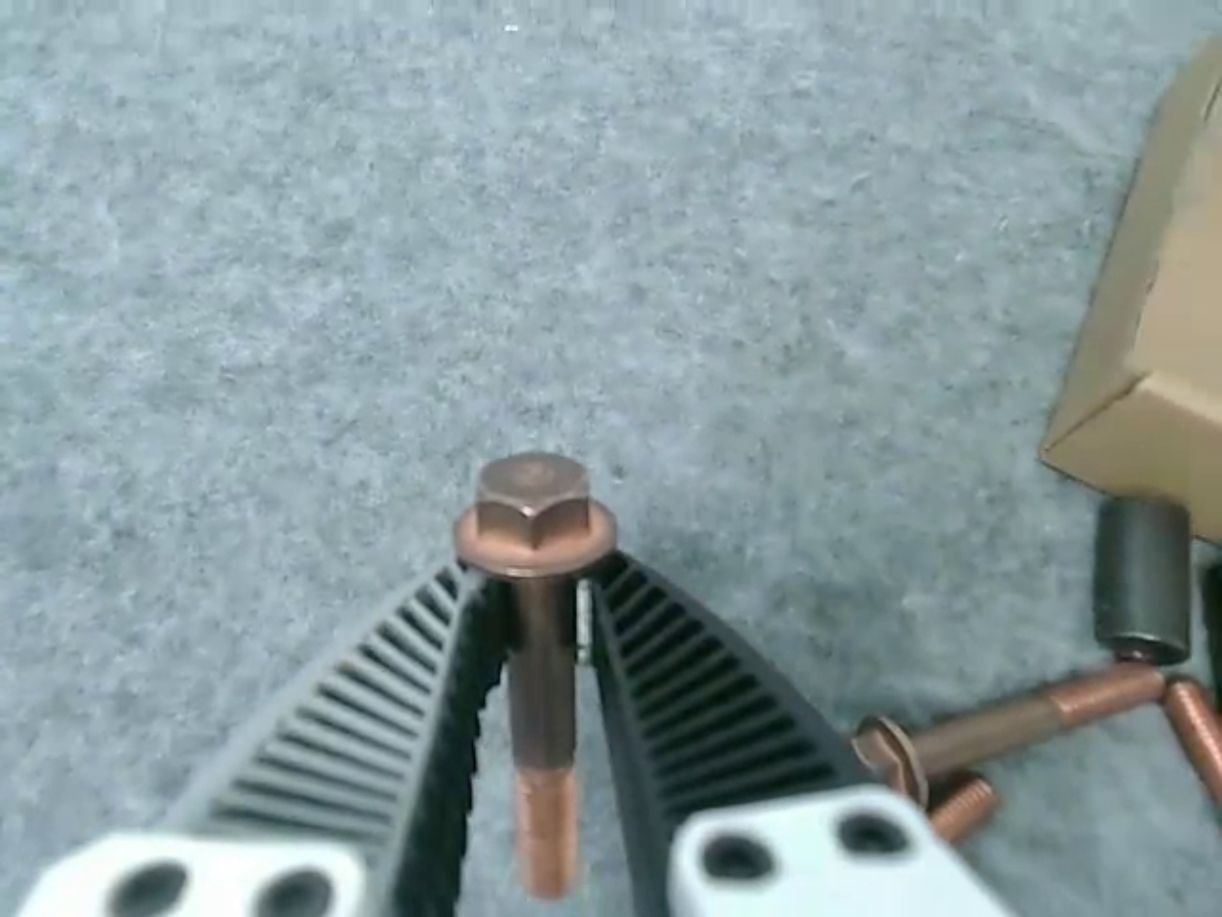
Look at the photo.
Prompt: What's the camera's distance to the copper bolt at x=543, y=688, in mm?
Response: 126 mm

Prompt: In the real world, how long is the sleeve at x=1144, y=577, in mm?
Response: 37 mm

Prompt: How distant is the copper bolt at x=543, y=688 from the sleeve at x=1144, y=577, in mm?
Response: 137 mm

